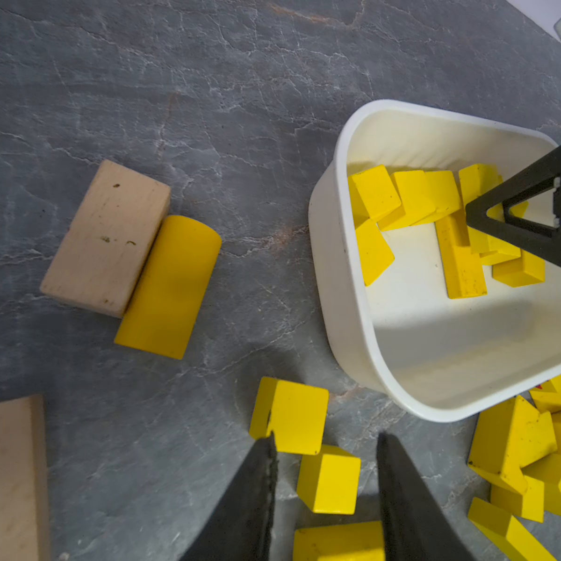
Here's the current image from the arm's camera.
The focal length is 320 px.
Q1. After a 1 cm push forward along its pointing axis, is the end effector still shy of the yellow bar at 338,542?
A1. yes

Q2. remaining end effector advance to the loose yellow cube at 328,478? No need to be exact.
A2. 4 cm

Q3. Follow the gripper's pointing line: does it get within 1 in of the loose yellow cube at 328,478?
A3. no

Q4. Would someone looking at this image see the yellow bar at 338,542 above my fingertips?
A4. no

